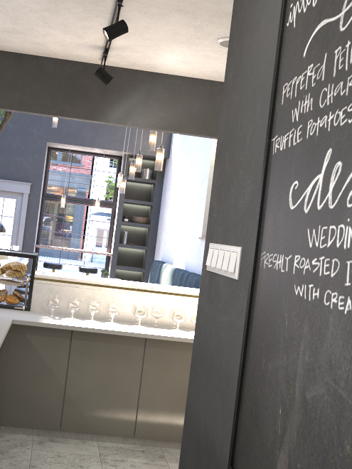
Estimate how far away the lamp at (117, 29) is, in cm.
383.6
